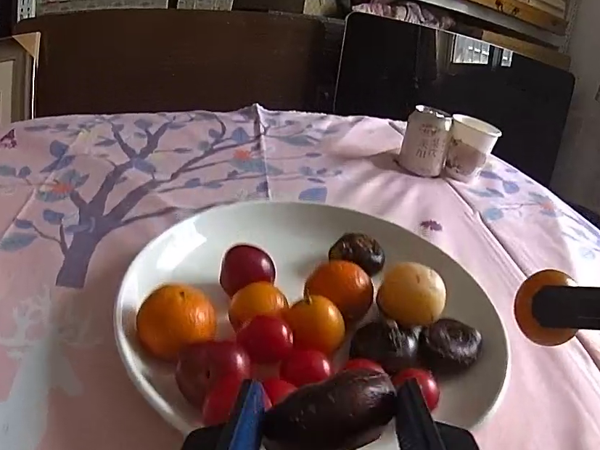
Of left or right, which half of the picture contains the orange located at (175,316)? -> left
Cropping away the half of the image without the orange located at (175,316), which half would be kept, right or left? -> left
